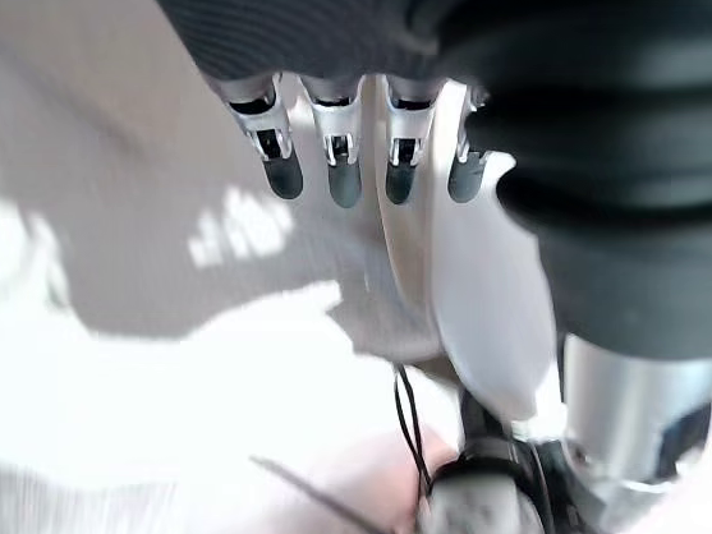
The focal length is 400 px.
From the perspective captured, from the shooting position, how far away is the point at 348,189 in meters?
0.221

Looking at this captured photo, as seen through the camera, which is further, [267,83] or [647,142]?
[267,83]

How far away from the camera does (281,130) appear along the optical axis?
6.86 inches

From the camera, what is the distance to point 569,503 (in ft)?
0.860

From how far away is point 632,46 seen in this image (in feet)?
0.211

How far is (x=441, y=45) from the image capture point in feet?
0.251

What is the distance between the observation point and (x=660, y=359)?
132mm

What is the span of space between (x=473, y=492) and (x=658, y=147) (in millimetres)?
272

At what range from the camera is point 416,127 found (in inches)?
6.98

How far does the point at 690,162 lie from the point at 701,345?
7.2 centimetres

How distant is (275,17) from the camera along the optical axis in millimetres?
81

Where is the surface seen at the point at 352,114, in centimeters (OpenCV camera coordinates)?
(-0.2, -6.5, 17.9)

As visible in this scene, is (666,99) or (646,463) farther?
(646,463)

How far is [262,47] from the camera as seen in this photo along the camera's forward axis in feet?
0.292

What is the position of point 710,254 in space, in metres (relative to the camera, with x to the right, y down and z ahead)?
(0.088, -0.003, 0.101)

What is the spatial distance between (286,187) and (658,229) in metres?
0.154

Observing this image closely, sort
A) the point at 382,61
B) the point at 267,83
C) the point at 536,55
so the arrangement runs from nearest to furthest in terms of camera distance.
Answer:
the point at 536,55
the point at 382,61
the point at 267,83

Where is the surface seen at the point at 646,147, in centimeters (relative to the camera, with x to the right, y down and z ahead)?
(6.1, -2.5, 8.7)

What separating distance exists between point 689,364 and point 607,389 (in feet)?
0.096

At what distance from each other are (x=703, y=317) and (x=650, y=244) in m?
0.040

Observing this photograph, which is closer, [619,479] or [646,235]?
[646,235]

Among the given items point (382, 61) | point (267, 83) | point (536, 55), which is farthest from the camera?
point (267, 83)
